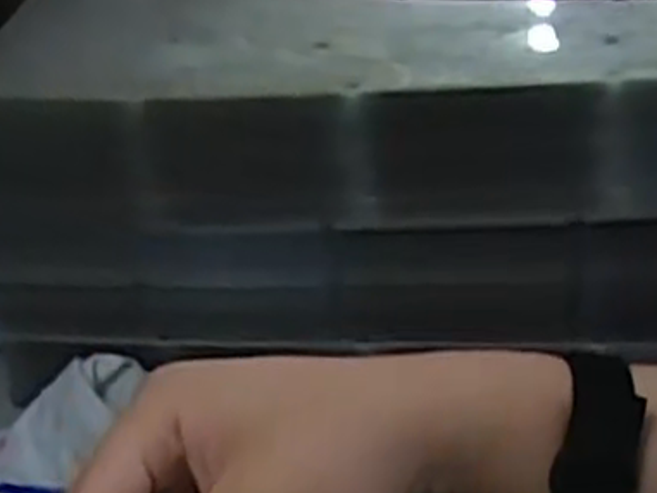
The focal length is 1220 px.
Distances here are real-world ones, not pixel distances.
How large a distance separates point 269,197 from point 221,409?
15.0cm

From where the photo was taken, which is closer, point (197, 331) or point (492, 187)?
point (492, 187)

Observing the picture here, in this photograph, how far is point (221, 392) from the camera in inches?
15.17

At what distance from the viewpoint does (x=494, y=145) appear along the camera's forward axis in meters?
0.48

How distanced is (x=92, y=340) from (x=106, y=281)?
0.04 meters

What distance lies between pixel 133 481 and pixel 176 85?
0.655ft

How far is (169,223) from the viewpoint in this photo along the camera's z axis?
20.69 inches

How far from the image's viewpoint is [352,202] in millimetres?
510

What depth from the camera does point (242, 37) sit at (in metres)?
0.55

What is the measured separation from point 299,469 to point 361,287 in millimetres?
170

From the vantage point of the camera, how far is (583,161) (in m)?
0.48

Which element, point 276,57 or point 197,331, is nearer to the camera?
point 276,57

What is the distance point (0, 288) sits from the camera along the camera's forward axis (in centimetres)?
55.9

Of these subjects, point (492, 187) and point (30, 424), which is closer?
point (492, 187)

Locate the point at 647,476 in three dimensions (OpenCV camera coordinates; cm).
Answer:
(10.4, 7.5, 38.9)

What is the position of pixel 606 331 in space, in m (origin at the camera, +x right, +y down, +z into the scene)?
(0.117, 0.036, 0.506)

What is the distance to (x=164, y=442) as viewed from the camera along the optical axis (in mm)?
378

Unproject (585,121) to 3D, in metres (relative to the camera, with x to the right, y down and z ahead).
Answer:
(0.100, -0.049, 0.473)

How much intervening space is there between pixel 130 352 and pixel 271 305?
2.89 inches

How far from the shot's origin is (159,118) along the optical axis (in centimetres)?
51.9

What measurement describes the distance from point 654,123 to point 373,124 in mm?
111
